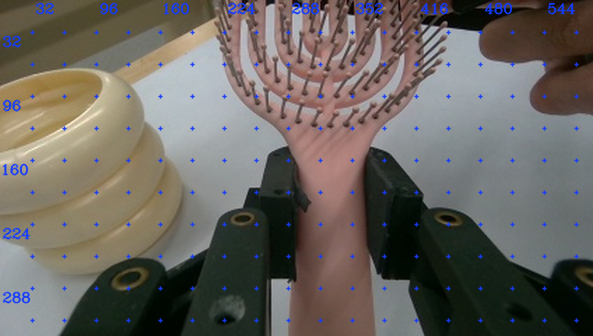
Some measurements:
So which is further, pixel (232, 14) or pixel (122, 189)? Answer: pixel (122, 189)
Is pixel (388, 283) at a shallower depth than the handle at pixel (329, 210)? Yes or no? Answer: no
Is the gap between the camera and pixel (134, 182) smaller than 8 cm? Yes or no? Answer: no
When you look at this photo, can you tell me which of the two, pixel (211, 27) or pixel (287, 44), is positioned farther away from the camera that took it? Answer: pixel (211, 27)
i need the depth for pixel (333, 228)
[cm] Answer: 9.0 cm
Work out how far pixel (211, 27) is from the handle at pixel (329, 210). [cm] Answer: 51.8 cm
